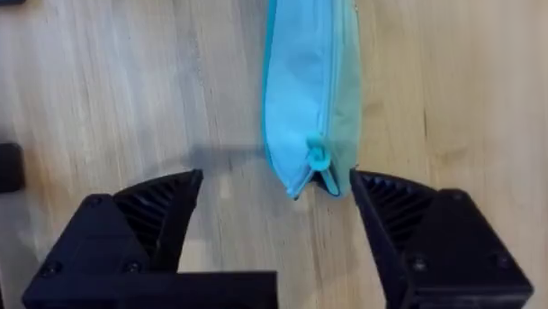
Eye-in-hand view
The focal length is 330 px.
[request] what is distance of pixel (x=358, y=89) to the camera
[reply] 0.274 m
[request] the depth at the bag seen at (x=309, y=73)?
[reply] 0.258 m
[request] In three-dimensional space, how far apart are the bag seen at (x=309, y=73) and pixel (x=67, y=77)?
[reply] 0.236 m
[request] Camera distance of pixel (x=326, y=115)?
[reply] 0.247 m
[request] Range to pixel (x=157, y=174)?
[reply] 0.334 m
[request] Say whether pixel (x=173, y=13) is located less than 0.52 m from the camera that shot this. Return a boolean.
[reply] true
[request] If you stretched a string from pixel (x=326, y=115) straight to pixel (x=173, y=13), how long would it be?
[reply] 0.190 m
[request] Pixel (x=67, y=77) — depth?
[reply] 0.318 m
